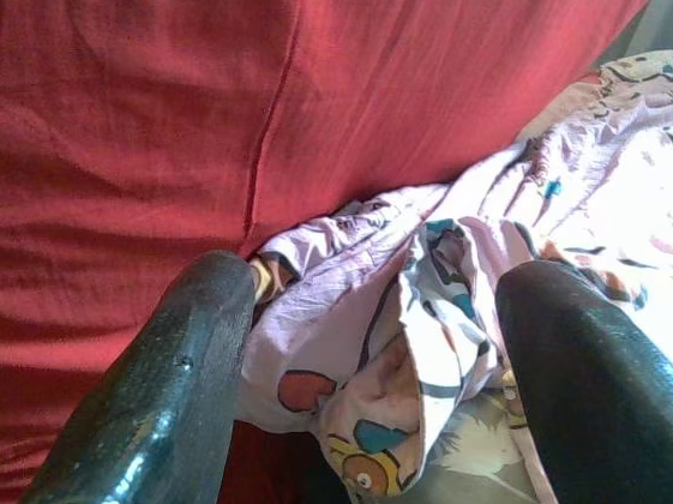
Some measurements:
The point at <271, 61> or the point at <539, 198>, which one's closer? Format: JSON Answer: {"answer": "point at <271, 61>"}
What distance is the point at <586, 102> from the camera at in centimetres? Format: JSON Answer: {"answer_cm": 97.4}
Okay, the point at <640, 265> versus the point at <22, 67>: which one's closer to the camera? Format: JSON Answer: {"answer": "point at <22, 67>"}
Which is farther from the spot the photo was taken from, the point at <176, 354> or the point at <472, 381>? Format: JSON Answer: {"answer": "point at <472, 381>"}
